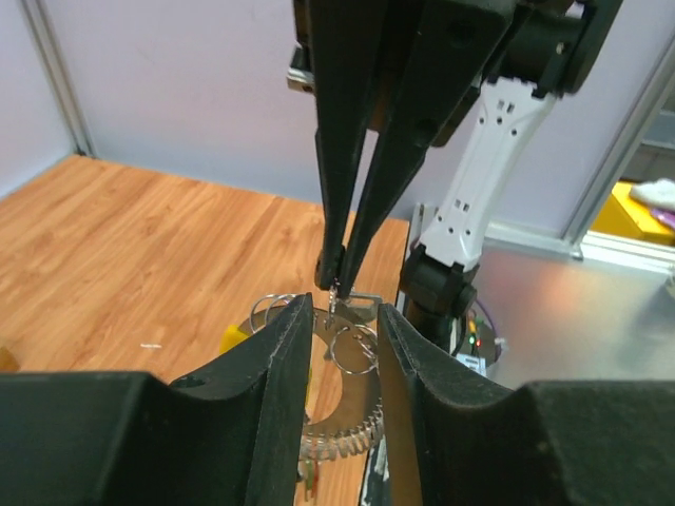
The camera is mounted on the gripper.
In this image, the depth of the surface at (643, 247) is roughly 0.776 m.
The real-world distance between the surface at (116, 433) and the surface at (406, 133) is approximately 0.118 m.
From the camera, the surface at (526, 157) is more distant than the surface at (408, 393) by 0.631 m.
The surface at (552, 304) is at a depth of 0.647 m.
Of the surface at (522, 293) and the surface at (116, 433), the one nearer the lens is the surface at (116, 433).
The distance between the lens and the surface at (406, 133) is 0.130 m.
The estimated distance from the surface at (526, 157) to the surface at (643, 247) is 0.311 m.
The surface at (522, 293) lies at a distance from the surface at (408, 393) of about 0.655 m.
